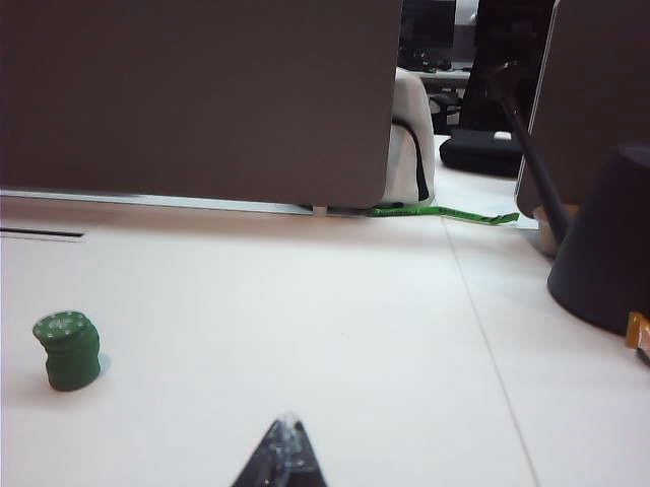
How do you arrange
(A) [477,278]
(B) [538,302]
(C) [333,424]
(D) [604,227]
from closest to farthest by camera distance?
(C) [333,424]
(D) [604,227]
(B) [538,302]
(A) [477,278]

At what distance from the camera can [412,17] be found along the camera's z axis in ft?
11.818

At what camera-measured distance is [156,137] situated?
701 millimetres

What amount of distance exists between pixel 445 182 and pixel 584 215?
0.454m

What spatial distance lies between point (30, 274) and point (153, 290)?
0.155m

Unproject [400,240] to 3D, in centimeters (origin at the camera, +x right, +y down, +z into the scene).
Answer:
(10.2, -0.2, 67.3)

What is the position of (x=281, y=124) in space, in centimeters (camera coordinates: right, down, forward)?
(-7.2, -17.3, 67.9)

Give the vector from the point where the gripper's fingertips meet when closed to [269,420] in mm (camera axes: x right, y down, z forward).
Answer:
(-39, 101, 264)

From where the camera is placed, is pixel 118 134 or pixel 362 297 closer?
pixel 362 297

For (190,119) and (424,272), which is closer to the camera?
(424,272)

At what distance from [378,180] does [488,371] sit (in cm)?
36.4

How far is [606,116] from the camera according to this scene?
0.643 m

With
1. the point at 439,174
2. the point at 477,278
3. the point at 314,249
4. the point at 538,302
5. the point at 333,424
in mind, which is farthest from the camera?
the point at 439,174

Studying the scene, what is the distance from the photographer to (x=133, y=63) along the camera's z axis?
65.5 cm

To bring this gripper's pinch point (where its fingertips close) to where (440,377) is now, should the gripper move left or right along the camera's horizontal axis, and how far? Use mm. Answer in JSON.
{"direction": "right", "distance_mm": 106}

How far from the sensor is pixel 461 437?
13.88 inches

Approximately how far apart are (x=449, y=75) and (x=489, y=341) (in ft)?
11.130

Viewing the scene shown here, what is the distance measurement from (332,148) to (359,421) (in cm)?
43.2

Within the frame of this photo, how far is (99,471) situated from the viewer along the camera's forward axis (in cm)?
31.3

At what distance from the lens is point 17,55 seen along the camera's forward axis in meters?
0.659

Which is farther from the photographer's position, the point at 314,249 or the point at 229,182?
the point at 229,182

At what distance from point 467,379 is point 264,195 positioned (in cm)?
43.9

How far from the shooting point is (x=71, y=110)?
2.266 ft

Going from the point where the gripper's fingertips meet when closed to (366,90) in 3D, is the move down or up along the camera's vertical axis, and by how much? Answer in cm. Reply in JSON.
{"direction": "up", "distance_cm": 25.0}

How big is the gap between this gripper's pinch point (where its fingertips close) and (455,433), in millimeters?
301

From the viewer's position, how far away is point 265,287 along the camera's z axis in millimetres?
541

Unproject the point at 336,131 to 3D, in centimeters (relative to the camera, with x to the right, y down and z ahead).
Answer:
(0.9, -16.3, 67.8)
